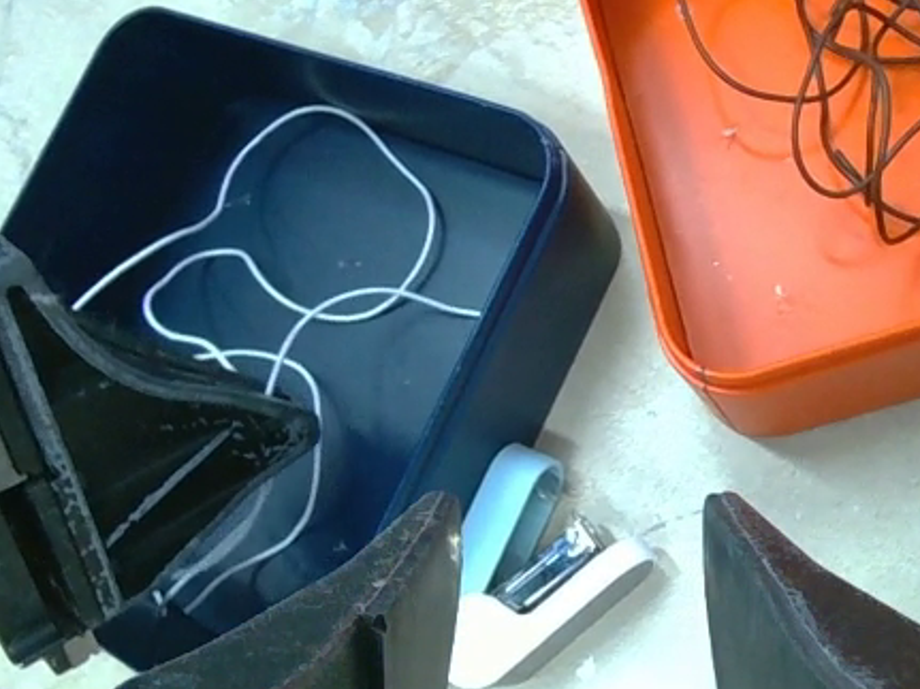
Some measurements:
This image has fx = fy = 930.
- Suppose the image is cut in two down the middle and only the right piece is saved. Is the part of the navy tray located at (x=167, y=75) in the saved piece?
- no
- Which half of the photo should I crop off to keep the part of the orange tray located at (x=788, y=303), left or right?
- left
